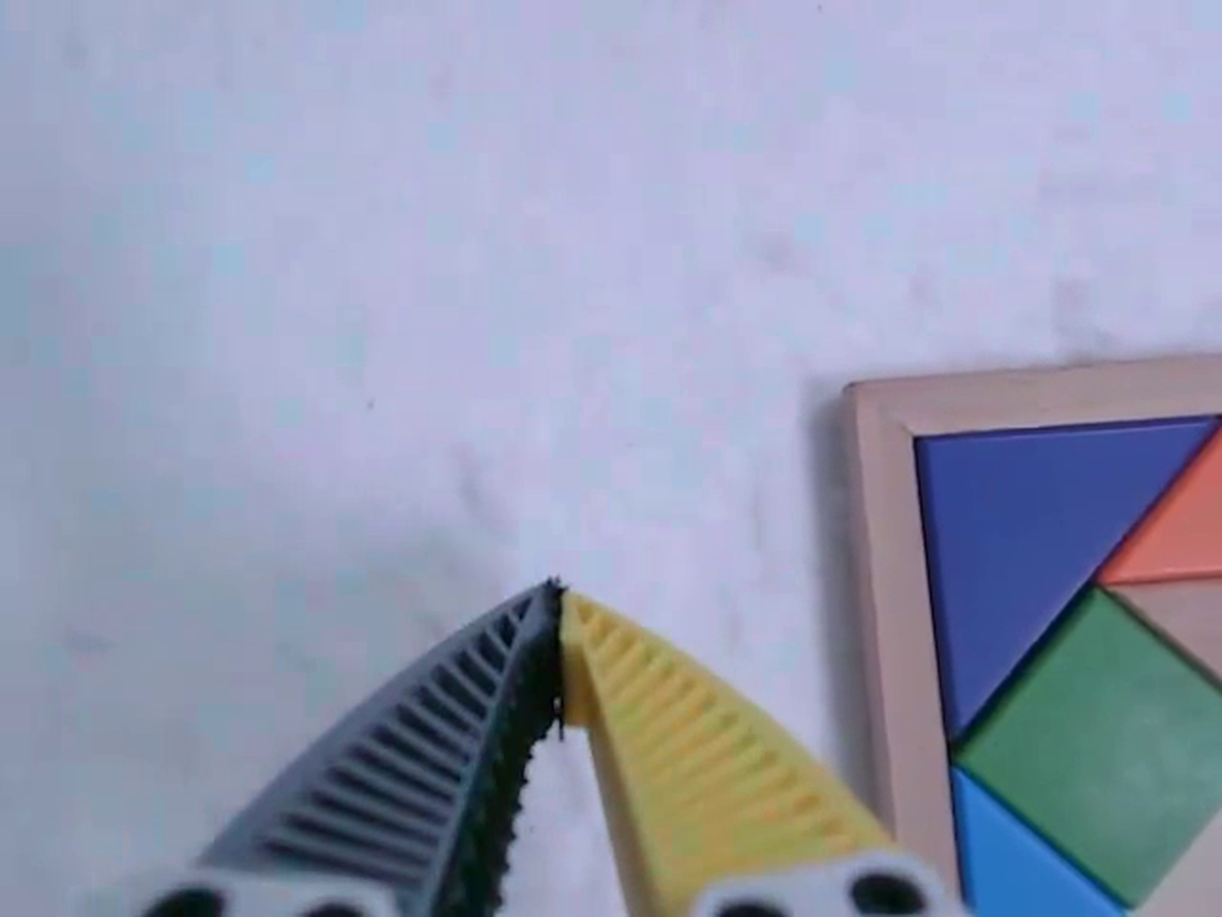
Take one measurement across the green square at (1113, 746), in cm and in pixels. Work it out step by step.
True span ≈ 3.6 cm
Opposite edges: (1023, 672), (1205, 821)
Span in pixels = sqrt((1205 - 1023)^2 + (821 - 672)^2) = 235 px
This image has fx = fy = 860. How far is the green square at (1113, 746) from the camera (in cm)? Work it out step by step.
Distance = focal length * true span / span in pixels = 860 * 3.6 / 235 = 13.2 cm
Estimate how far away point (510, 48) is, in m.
0.157
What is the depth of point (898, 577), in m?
0.140
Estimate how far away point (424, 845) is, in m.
0.081
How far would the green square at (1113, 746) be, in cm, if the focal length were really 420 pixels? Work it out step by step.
Distance = focal length * true span / span in pixels = 420 * 3.6 / 235 = 6.4 cm
